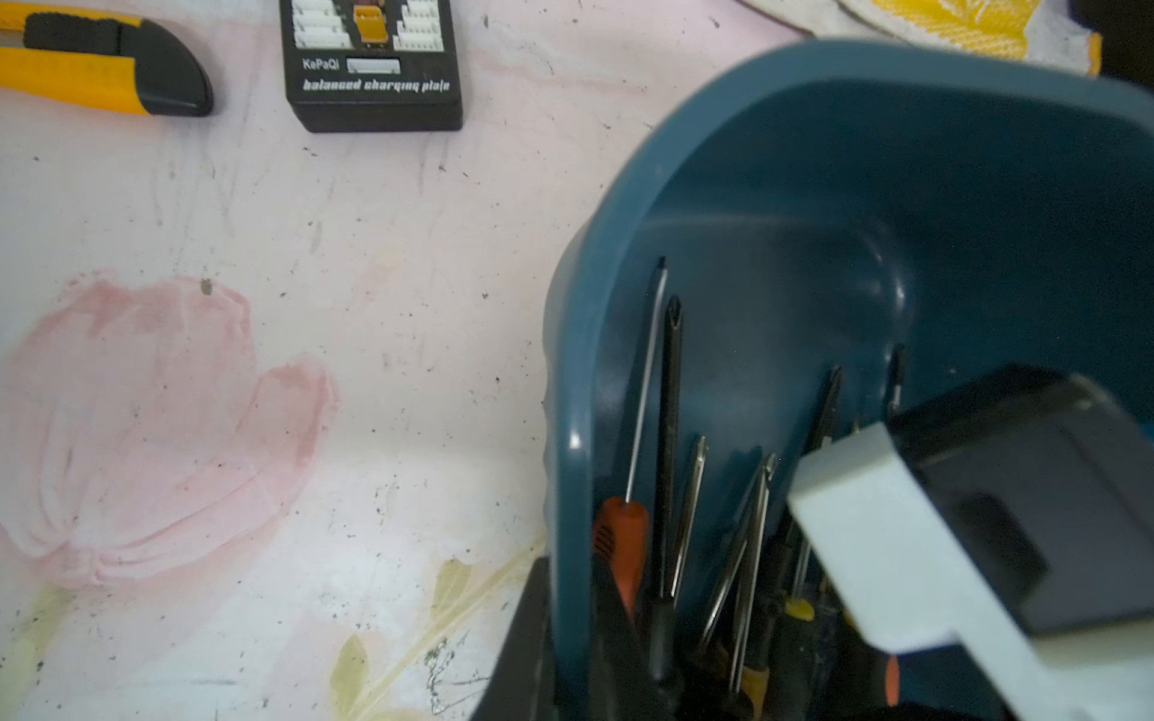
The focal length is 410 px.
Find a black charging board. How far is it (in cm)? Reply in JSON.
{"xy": [370, 53], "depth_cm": 17.1}
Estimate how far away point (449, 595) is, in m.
0.165
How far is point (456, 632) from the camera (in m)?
0.163
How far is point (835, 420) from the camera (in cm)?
15.7
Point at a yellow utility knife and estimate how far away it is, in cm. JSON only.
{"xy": [90, 58], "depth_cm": 15.2}
